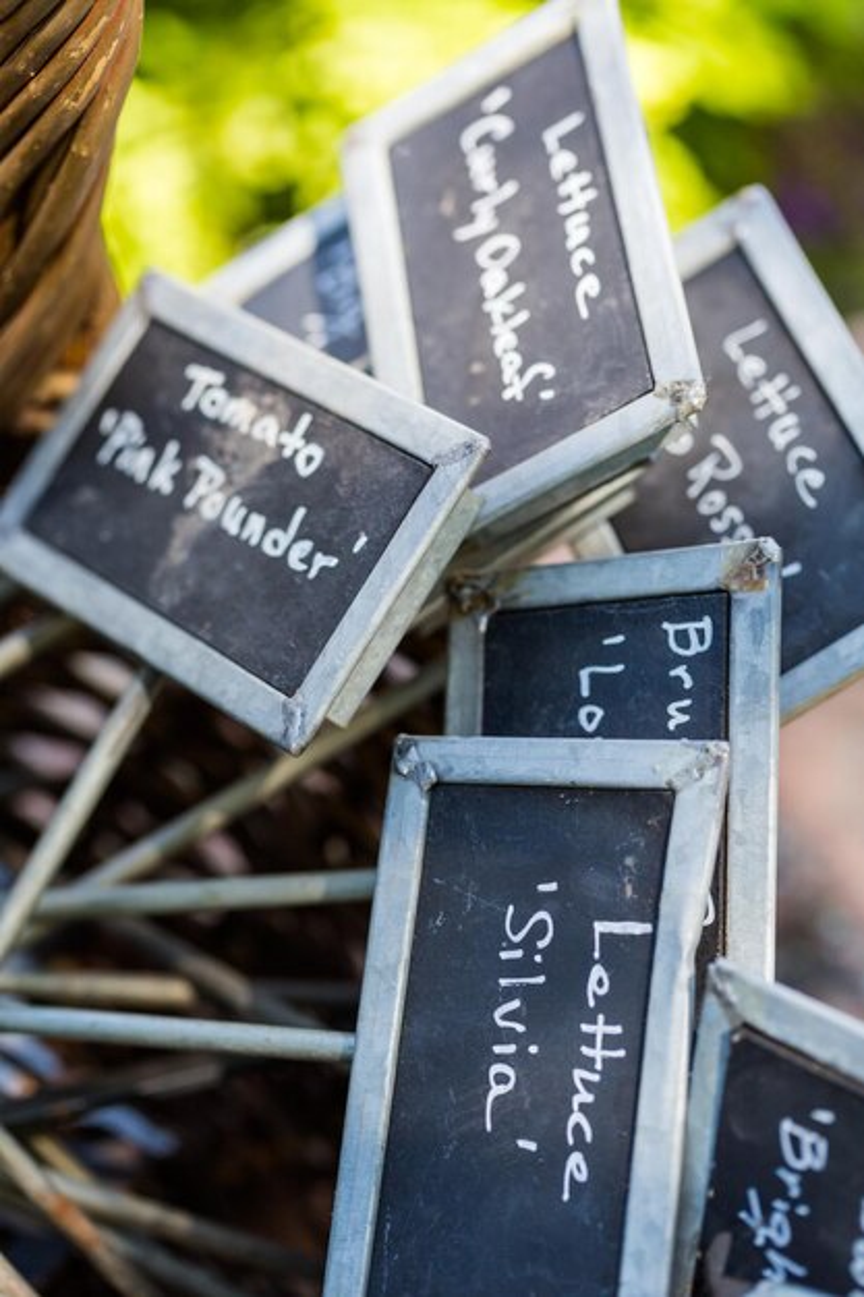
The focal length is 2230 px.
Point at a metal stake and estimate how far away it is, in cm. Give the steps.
Position in the image: (264, 784)
Edges: (81, 883), (442, 676)
Apparent size = √((442 - 81)² + (883 - 676)²) = 416 px
True size ≈ 7.3 cm
Distance = focal length · true size / apparent size = 2230 · 7.3 / 416 = 39.1 cm
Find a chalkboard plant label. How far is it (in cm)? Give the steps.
Position in the image: (525, 1020)
Edges: (475, 1289), (579, 742)
Apparent size = √((579 - 475)² + (1289 - 742)²) = 557 px
True size ≈ 7.9 cm
Distance = focal length · true size / apparent size = 2230 · 7.9 / 557 = 31.6 cm
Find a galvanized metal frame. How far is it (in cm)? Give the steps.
Position in the image: (664, 995)
Edges: (361, 1293), (593, 742)
Apparent size = √((593 - 361)² + (1293 - 742)²) = 598 px
True size ≈ 8.5 cm
Distance = focal length · true size / apparent size = 2230 · 8.5 / 598 = 31.7 cm
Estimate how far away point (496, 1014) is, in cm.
32.1
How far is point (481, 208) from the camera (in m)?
0.376
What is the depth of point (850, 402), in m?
0.370
